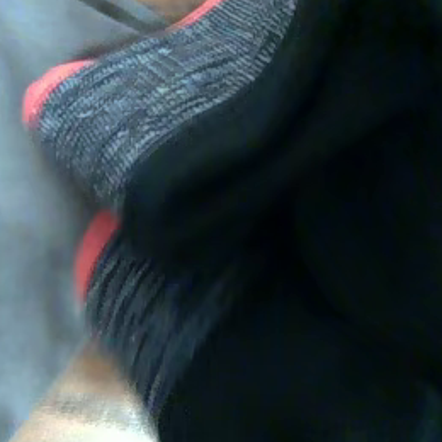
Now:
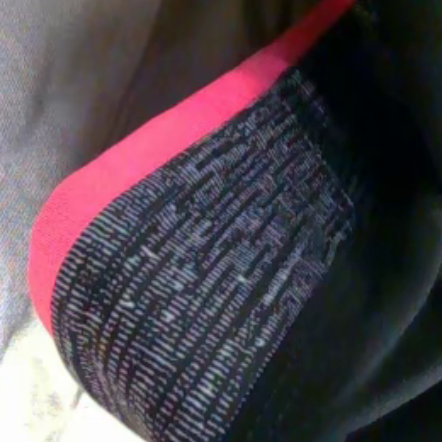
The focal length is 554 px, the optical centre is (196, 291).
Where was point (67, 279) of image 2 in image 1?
moved
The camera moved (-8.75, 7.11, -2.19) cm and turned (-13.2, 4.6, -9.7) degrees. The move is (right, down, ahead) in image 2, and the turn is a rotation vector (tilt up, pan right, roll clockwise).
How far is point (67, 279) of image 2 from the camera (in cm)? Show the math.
Match in image 1: it moved, so can't triangulate
Depth: about 9.8 cm
